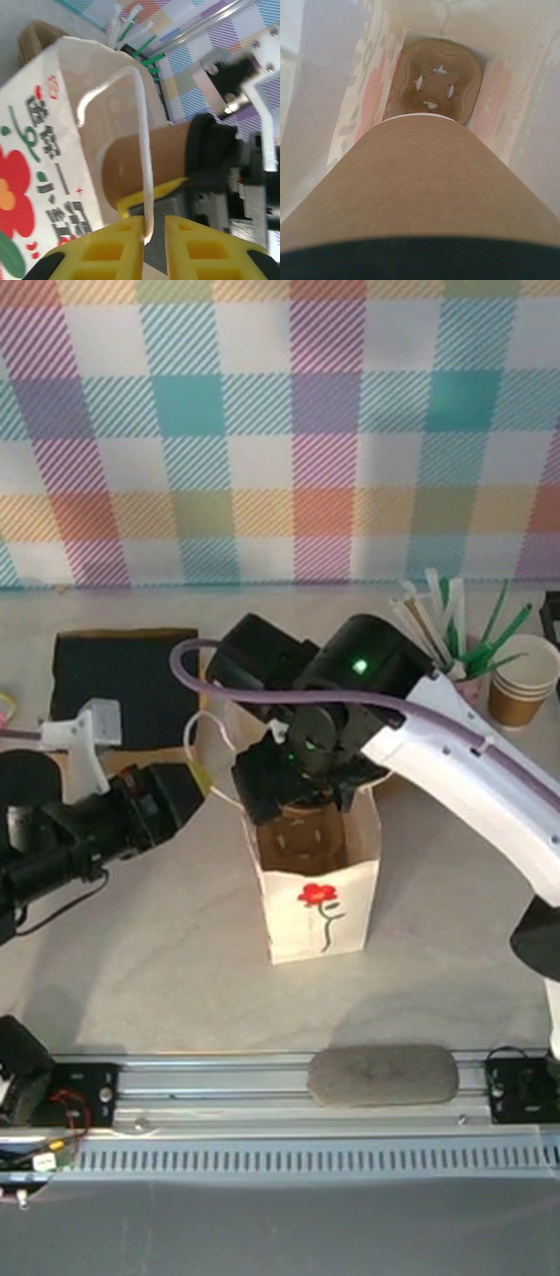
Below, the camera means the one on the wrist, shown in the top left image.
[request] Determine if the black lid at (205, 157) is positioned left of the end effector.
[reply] Nope.
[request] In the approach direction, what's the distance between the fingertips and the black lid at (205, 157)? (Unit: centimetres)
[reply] About 5.6 centimetres.
